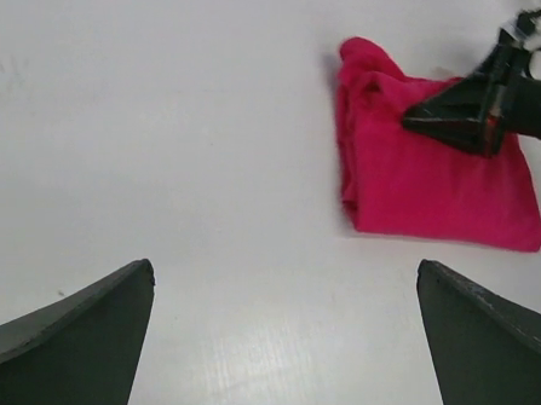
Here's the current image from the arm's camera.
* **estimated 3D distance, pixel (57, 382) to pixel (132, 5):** 18.3 inches
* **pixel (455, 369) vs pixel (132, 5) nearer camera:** Pixel (455, 369)
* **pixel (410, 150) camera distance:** 19.1 inches
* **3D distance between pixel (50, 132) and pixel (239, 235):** 7.3 inches
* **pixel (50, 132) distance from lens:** 16.3 inches
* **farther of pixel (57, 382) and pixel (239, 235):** Pixel (239, 235)
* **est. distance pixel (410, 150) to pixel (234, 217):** 7.8 inches
